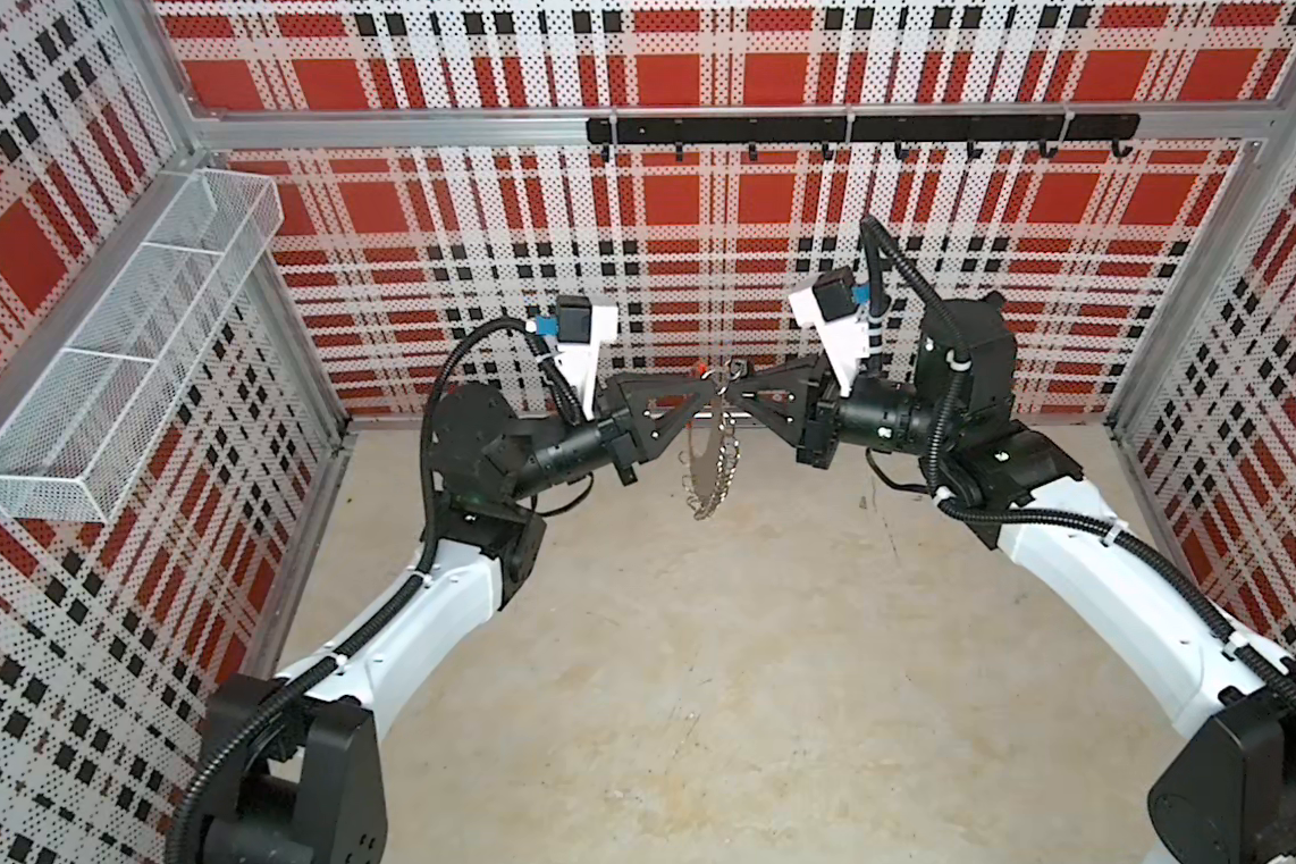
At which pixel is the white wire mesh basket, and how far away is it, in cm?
(74, 451), 69.8 cm
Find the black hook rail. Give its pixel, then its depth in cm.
(1051, 129), 91.0 cm
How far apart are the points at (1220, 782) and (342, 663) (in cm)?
50.1
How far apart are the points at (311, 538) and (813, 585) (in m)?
0.685
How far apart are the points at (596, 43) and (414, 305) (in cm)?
44.1
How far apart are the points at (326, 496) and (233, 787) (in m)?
0.800
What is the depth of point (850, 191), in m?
1.017
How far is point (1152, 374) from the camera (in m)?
1.180
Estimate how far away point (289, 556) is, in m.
1.152
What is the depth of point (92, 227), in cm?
79.7
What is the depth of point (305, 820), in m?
0.454
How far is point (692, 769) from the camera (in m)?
0.908
